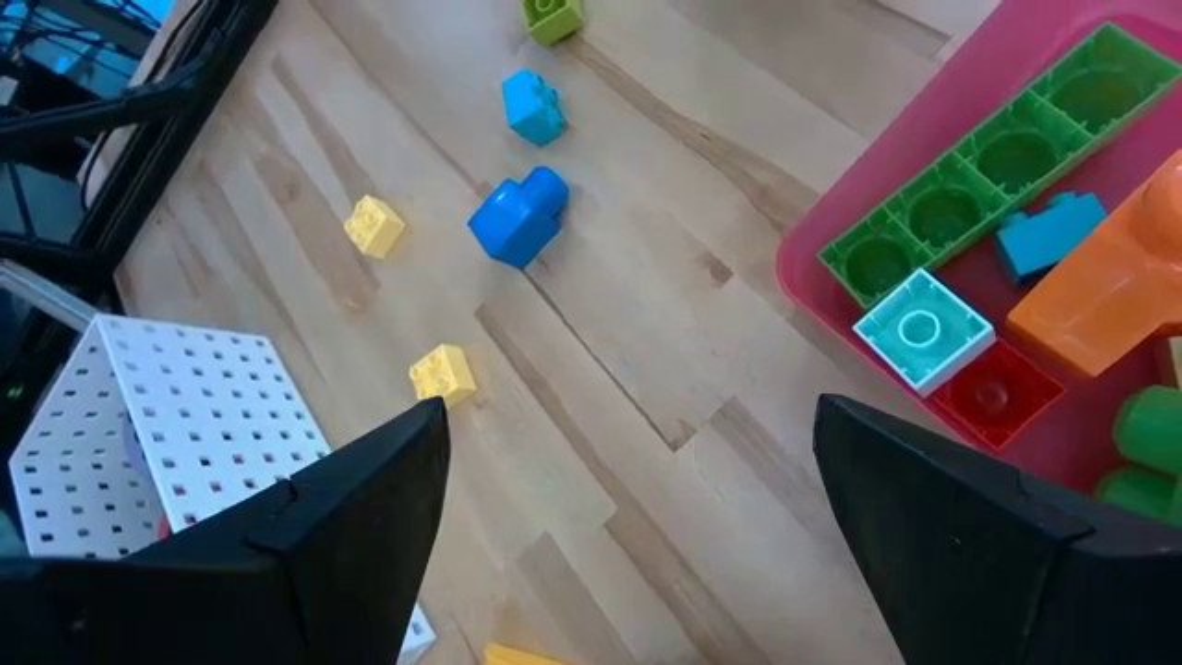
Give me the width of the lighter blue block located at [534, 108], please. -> 0.036 meters
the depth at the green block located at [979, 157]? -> 0.235 meters
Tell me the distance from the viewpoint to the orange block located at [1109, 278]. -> 0.181 meters
